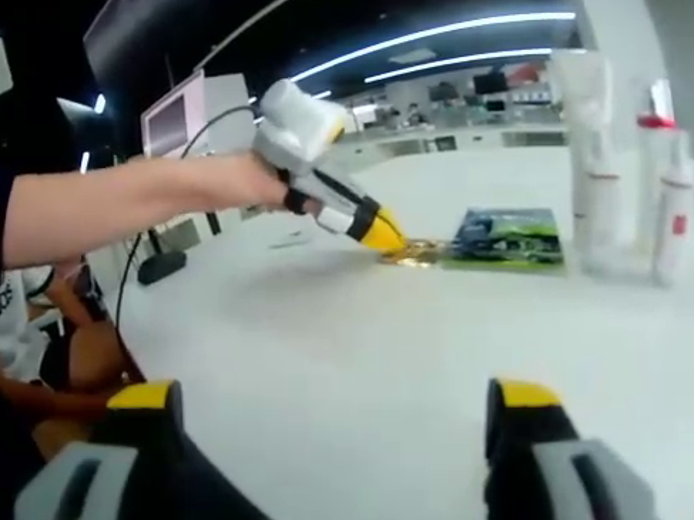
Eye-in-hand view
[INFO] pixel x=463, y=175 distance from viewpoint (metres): 0.591
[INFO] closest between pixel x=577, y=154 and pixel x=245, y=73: pixel x=577, y=154
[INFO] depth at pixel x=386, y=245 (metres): 0.300
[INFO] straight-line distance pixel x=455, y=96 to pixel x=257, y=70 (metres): 3.216
